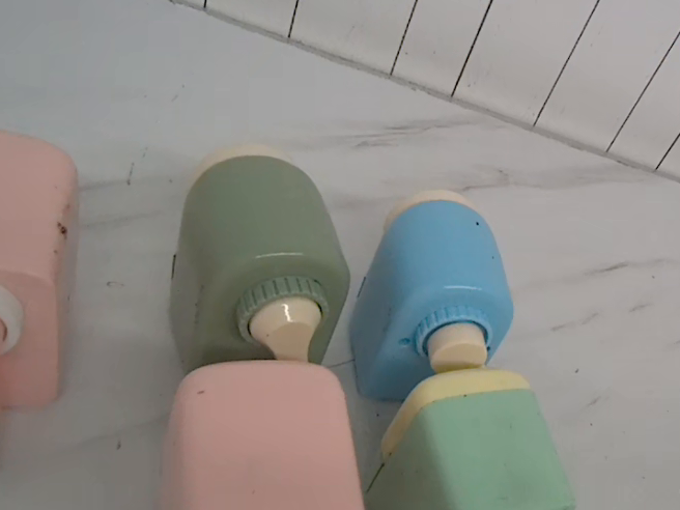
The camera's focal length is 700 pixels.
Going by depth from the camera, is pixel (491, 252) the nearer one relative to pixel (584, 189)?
Yes.
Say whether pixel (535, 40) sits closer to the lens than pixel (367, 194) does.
No.
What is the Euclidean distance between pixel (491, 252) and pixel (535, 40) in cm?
28.6 centimeters.
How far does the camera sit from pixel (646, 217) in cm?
53.4 centimeters.
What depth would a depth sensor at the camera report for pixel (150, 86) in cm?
45.4 centimeters.
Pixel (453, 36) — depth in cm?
54.9 centimeters.
